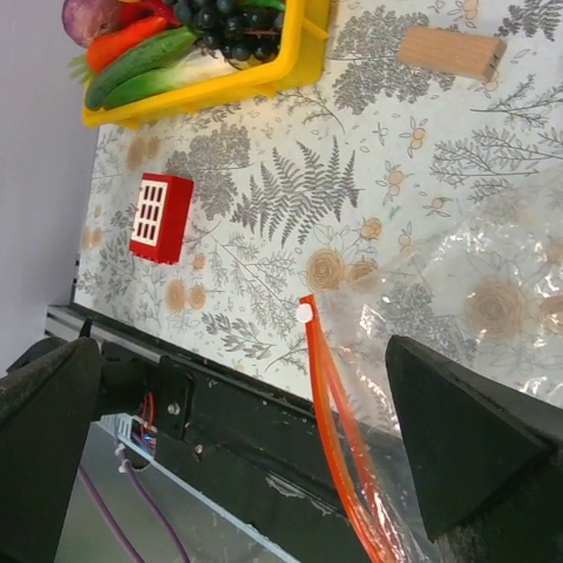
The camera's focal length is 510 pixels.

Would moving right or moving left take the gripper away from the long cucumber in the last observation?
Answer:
Right
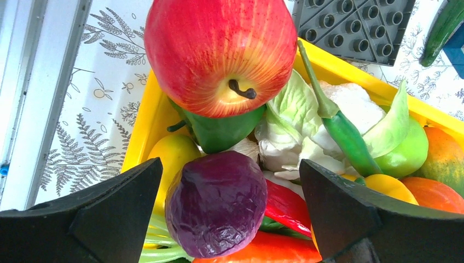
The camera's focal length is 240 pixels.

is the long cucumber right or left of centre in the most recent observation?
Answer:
Right
